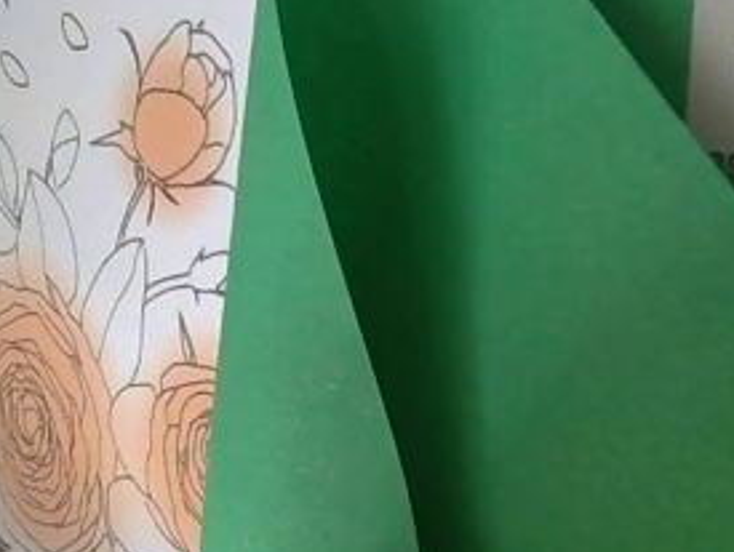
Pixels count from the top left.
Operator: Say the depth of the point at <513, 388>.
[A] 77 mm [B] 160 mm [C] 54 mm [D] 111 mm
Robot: A
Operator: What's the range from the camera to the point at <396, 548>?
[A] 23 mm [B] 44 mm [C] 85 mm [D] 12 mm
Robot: C
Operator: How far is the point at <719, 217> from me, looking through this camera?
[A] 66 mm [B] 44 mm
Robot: A
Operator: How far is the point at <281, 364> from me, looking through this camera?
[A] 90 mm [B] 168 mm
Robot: A
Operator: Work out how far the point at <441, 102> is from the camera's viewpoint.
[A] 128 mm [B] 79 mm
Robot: B
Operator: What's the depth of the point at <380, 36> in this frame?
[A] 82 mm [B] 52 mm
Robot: A
